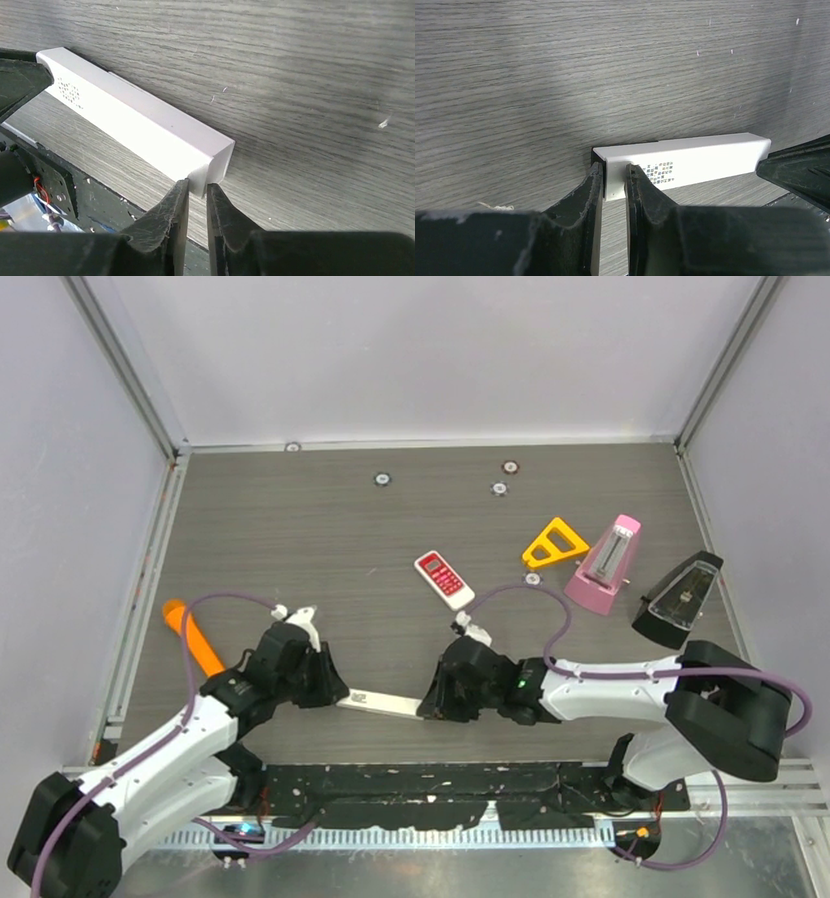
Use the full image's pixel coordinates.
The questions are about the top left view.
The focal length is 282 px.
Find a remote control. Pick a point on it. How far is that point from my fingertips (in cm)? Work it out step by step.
Where the fingertips would meet: at (197, 188), depth ≈ 14.9 cm
Remote control: at (134, 124), depth ≈ 15.7 cm
Ahead = object depth − fingertip depth = 15.7 − 14.9 = 0.8 cm
Right of the fingertips ≈ -3.5 cm
Down from the fingertips ≈ -3.5 cm
Total distance = √(ahead² + right² + down²) = √(0.8² + (-3.5)² + (-3.5)²) = 5.0 cm
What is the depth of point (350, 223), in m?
0.13
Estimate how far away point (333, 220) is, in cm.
13.4
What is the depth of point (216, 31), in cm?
12.9
